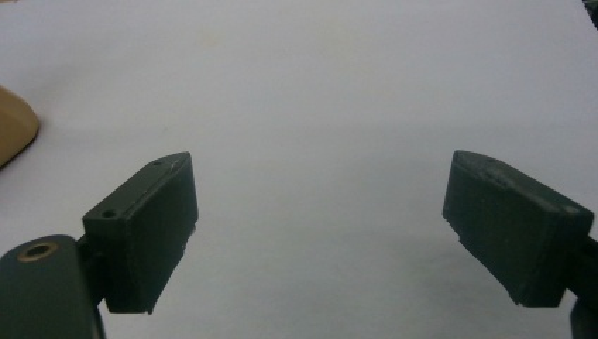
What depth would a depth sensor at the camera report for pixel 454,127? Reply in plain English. From where the picture was taken, pixel 454,127 is about 5.8 in away.
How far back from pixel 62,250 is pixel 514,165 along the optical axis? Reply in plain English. The front-to-back separation from pixel 62,250 back to pixel 514,165 is 2.6 in.
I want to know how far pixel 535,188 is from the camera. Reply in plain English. From where the picture was taken, pixel 535,188 is about 2.7 in away.
